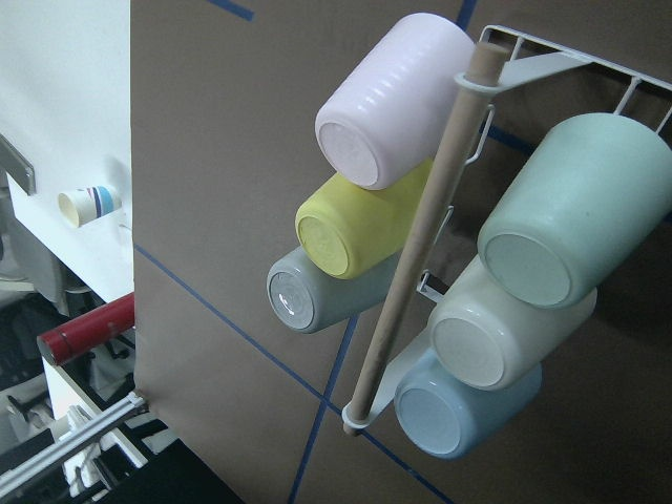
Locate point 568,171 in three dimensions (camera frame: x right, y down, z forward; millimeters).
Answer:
(108, -39, 227)

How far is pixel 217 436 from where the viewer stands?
850mm

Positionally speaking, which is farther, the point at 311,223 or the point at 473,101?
the point at 311,223

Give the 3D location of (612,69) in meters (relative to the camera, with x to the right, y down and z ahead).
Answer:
(0.178, -0.120, 0.314)

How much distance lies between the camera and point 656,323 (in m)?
0.356

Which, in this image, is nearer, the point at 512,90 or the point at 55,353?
the point at 512,90

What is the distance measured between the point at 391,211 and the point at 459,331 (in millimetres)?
85

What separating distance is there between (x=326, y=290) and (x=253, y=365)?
0.408m

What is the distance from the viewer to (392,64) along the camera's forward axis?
262mm

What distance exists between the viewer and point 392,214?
30.4 cm

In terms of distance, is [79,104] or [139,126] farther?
[79,104]

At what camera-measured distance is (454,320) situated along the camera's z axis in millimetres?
263

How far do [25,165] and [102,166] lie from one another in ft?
1.161

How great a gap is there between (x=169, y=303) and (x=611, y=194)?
0.688m

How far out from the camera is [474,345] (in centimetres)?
26.1

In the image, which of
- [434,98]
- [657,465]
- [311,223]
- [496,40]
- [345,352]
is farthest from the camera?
[345,352]

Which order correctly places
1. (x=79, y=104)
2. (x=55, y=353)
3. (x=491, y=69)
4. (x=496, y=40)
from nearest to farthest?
1. (x=491, y=69)
2. (x=496, y=40)
3. (x=55, y=353)
4. (x=79, y=104)

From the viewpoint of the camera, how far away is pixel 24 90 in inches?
40.14

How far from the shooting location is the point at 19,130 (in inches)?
43.49

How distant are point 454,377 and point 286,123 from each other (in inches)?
12.46

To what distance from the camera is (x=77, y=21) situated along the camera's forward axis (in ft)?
2.674

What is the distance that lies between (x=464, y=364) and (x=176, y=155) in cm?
48.5

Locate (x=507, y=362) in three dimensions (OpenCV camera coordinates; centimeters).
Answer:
(8.8, 5.5, 25.1)
